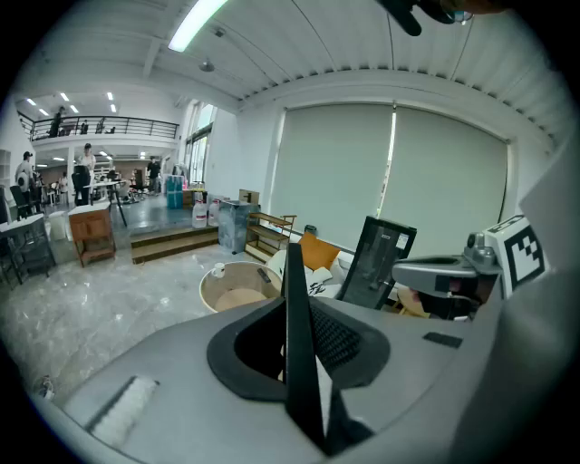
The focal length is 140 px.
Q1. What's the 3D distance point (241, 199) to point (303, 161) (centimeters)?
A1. Looks like 129.9 cm.

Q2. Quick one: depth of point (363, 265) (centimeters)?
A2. Depth: 100.6 cm.

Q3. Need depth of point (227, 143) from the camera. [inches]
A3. Point (227, 143) sits about 100.7 in away.

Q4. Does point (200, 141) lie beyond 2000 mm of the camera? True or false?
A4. True.

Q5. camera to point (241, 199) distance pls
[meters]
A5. Somewhere near 2.434 m.

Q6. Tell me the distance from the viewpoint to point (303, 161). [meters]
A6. 1.976 m, roughly.

